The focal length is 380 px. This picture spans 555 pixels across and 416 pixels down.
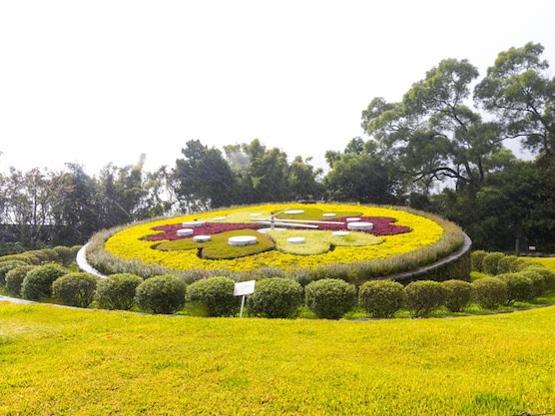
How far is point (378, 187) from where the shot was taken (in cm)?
2827

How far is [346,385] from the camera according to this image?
12.5 ft

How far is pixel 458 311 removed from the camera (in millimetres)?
8165

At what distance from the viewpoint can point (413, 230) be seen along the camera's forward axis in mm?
14023

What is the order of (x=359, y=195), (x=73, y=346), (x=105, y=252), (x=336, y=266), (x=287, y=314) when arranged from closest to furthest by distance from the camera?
1. (x=73, y=346)
2. (x=287, y=314)
3. (x=336, y=266)
4. (x=105, y=252)
5. (x=359, y=195)

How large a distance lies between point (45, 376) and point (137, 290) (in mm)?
3582

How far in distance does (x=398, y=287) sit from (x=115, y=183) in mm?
24422

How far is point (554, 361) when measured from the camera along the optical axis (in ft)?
13.8

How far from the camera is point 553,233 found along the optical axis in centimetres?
2275

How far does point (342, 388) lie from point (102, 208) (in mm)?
26093

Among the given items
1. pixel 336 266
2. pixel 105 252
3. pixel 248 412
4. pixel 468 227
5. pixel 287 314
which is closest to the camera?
pixel 248 412

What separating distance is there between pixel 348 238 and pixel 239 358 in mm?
8332

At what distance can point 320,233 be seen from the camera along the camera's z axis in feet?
43.9

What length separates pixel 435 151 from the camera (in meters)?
25.2

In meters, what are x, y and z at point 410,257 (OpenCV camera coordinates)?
(3.47, 1.30, 10.04)

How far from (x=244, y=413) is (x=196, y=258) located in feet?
25.3

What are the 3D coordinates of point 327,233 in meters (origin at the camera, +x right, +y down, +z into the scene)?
(1.74, 0.89, 13.25)

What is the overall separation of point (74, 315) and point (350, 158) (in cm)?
2447

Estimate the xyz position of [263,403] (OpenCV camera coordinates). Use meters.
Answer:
(-0.13, 1.82, 3.56)

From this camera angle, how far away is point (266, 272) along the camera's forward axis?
899 cm

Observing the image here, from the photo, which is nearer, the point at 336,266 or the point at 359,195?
the point at 336,266

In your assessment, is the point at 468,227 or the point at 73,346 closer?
the point at 73,346
